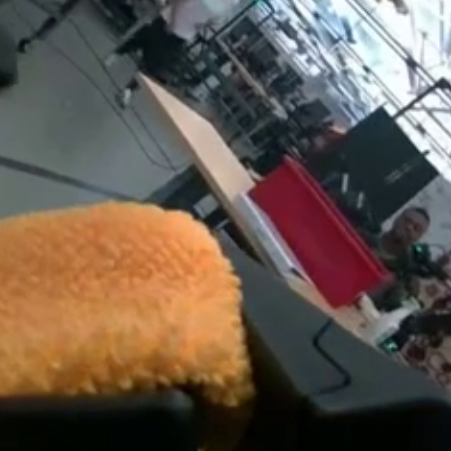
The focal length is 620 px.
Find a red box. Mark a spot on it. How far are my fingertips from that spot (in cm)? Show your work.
Where the fingertips would meet: at (202, 261), depth ≈ 10.9 cm
Red box: at (338, 261), depth ≈ 210.8 cm
Ahead = object depth - fingertip depth = 210.8 - 10.9 = 199.9 cm
Right of the fingertips ≈ 65.8 cm
Down from the fingertips ≈ 34.5 cm
Distance = √(ahead² + right² + down²) = √(199.9² + 65.8² + 34.5²) = 213.3 cm
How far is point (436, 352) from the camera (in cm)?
355.2
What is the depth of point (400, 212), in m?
3.647
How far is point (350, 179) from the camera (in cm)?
377.7
